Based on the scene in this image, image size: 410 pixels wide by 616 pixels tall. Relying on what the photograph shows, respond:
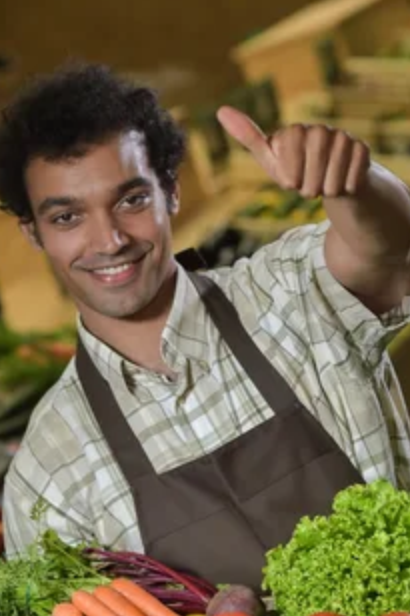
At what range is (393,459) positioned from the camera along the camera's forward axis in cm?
243

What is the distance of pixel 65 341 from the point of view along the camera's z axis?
17.2ft

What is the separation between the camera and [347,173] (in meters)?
2.12

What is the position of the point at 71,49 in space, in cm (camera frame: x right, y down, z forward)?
(-101, -196, 1102)

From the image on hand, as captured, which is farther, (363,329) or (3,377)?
(3,377)

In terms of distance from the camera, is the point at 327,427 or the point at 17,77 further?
the point at 17,77

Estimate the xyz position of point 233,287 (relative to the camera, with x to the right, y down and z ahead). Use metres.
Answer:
(0.05, -0.04, 2.49)

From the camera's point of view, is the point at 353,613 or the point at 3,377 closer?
the point at 353,613

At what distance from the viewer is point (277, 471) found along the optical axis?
237 centimetres

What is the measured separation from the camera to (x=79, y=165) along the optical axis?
91.1 inches

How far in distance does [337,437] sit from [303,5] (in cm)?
992

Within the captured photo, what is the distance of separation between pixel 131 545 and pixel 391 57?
5132mm

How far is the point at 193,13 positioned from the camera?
11.6m

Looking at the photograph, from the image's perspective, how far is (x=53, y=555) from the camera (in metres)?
2.34

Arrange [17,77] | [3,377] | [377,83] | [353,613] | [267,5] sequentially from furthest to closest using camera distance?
1. [267,5]
2. [17,77]
3. [377,83]
4. [3,377]
5. [353,613]

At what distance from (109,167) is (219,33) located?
381 inches

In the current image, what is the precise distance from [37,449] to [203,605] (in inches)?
15.1

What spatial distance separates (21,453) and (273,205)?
356 cm

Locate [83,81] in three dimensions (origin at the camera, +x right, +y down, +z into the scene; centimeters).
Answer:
(-20, -37, 238)

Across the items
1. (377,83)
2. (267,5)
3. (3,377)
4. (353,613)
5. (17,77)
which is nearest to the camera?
(353,613)

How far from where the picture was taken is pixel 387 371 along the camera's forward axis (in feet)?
8.20

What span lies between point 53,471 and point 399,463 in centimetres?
59

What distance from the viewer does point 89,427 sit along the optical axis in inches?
95.5
